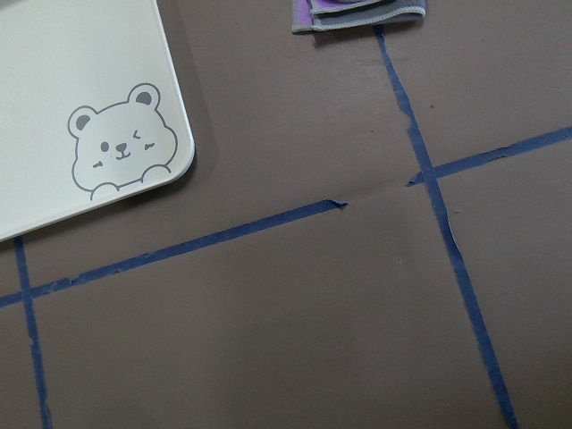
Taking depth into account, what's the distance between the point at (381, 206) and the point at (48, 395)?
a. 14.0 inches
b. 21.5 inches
a.
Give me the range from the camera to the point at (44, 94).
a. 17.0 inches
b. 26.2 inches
a.
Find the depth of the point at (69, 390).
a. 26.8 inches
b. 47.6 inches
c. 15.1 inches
c.
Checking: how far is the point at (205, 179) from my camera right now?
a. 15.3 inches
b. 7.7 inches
a.
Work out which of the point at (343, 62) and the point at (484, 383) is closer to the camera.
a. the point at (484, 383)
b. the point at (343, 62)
a.
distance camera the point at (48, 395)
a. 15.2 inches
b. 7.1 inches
a.
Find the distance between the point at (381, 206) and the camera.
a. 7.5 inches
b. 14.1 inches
b.
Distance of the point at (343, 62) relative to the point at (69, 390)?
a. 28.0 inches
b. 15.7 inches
b.
